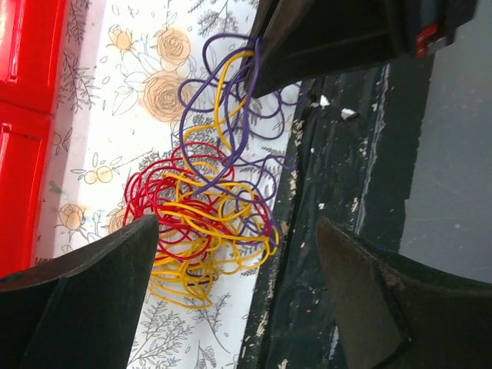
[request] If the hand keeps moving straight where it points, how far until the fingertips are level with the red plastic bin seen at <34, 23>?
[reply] 10.6 centimeters.
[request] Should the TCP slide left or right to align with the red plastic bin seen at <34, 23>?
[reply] Left.
